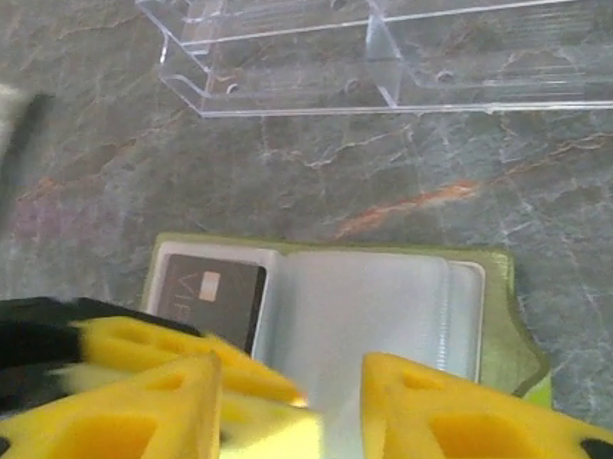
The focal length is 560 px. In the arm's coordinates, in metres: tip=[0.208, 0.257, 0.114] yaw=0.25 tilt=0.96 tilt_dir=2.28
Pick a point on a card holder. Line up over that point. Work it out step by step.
Card holder: pixel (378, 312)
Spot straight below the gripper: (468, 380)
Offset right in the image ≈ -0.022 m
Offset up in the image ≈ 0.021 m
Image right, in the arm's axes = (cos(yaw), sin(yaw)) = (cos(0.25), sin(0.25)) = (0.969, 0.247)
Image up, in the arm's axes = (-sin(yaw), cos(yaw)) = (-0.247, 0.969)
Move = offset right × image right + offset up × image up = -0.022 × (0.969, 0.247) + 0.021 × (-0.247, 0.969) = (-0.027, 0.015) m
New position = tip + move = (0.208, 0.257) + (-0.027, 0.015) = (0.181, 0.272) m
Distance to move = √((-0.027)² + 0.015²) = 0.031 m
Lined up before moving (within 0.02 m)? 0.031 ≥ 0.02, so no
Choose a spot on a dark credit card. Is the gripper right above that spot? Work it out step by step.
Dark credit card: pixel (202, 295)
Spot straight below the gripper: (468, 380)
Offset right in the image ≈ -0.097 m
Offset up in the image ≈ 0.033 m
Image right, in the arm's axes = (cos(yaw), sin(yaw)) = (cos(0.25), sin(0.25)) = (0.969, 0.247)
Image up, in the arm's axes = (-sin(yaw), cos(yaw)) = (-0.247, 0.969)
Move = offset right × image right + offset up × image up = -0.097 × (0.969, 0.247) + 0.033 × (-0.247, 0.969) = (-0.102, 0.008) m
New position = tip + move = (0.208, 0.257) + (-0.102, 0.008) = (0.106, 0.265) m
Distance to move = √((-0.102)² + 0.008²) = 0.102 m
Lined up (within 0.02 m)? 0.102 ≥ 0.02, so no
